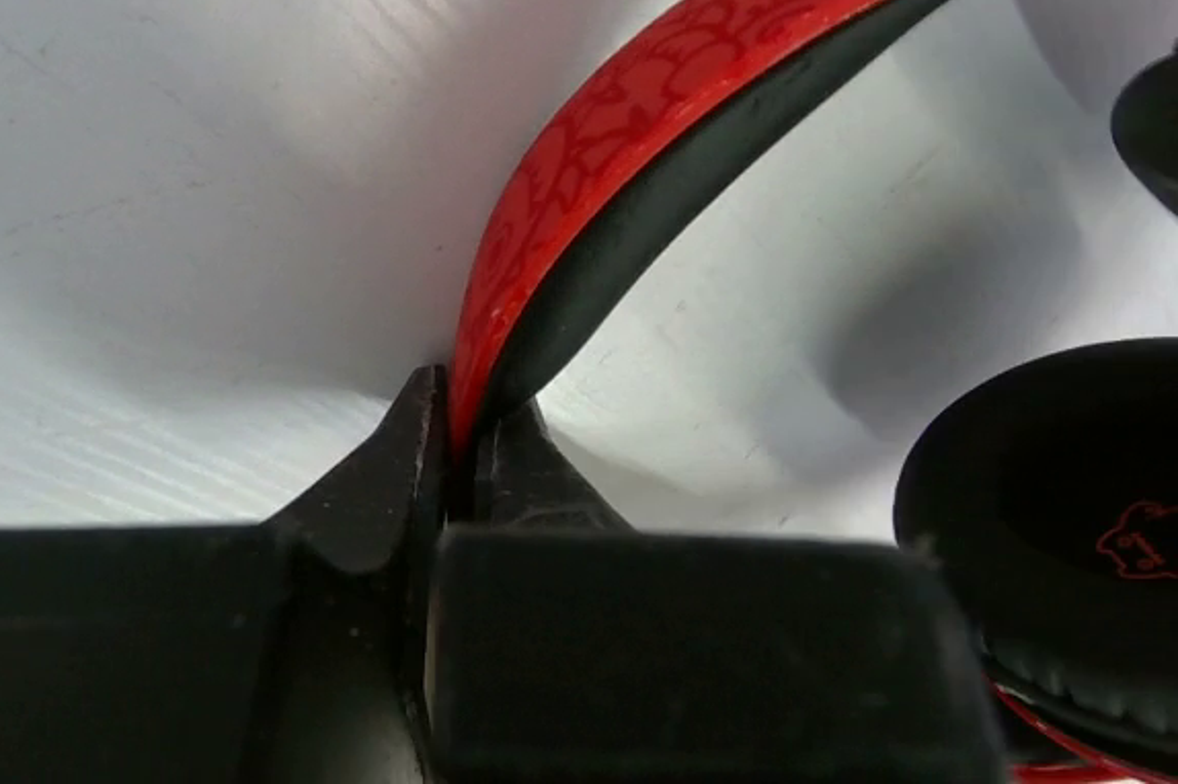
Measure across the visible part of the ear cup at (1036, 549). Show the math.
Physical size ~ 6.6 cm
Endpoints: (1036, 362), (1036, 702)
Size in the image = 702 - 362 = 340 px
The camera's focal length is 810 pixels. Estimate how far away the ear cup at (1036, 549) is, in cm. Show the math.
Distance from the camera = focal length * physical size / size in the image = 810 * 6.6 / 340 = 15.7 cm
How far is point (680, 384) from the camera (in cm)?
17.0
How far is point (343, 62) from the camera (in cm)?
11.4
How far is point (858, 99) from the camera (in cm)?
14.5
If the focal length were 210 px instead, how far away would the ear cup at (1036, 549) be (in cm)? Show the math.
Distance from the camera = focal length * physical size / size in the image = 210 * 6.6 / 340 = 4.1 cm
